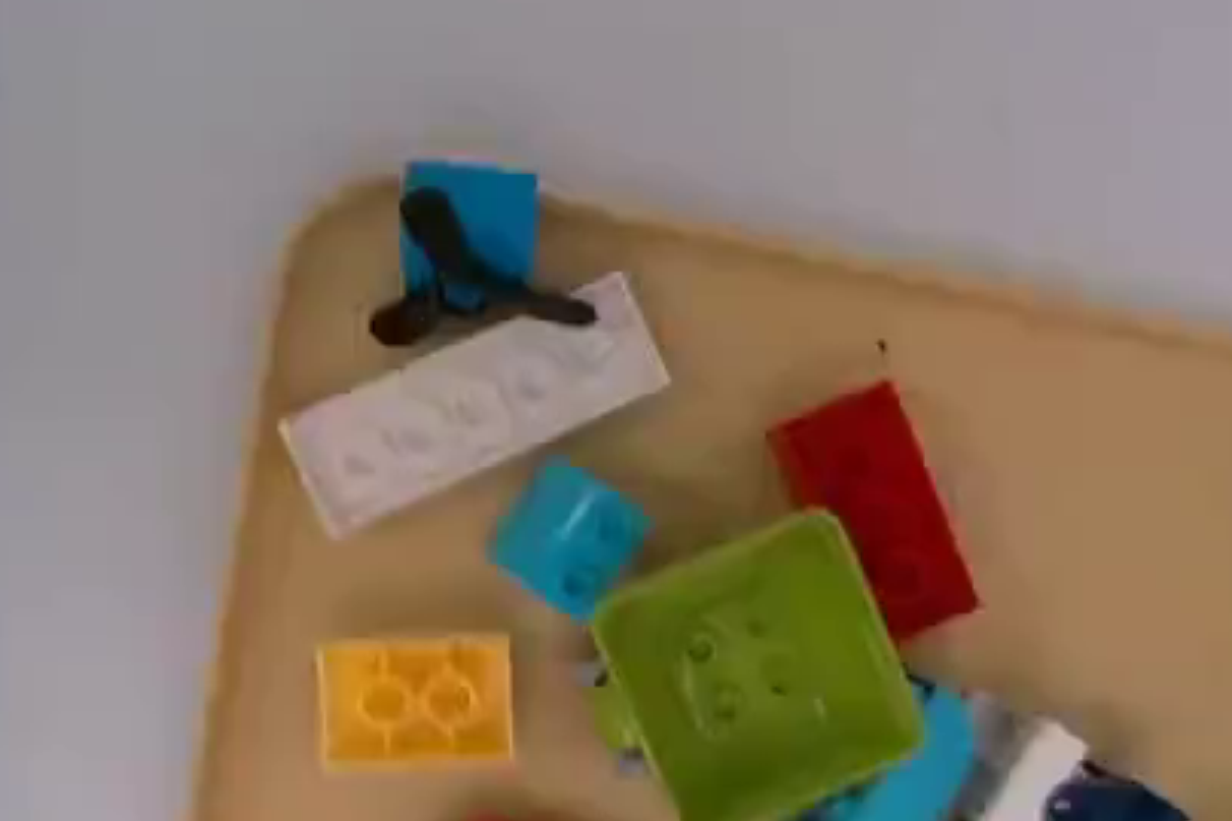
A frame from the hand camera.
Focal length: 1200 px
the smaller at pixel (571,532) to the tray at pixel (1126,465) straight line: 161 millimetres
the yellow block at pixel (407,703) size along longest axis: 47 millimetres
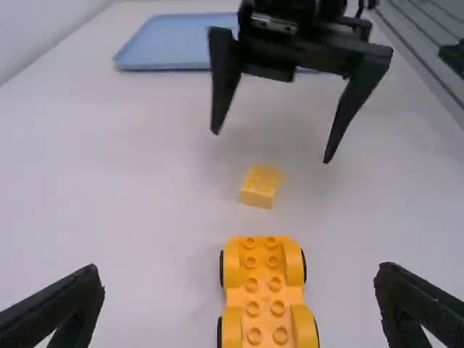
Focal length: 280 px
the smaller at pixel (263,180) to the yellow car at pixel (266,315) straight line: 123 millimetres
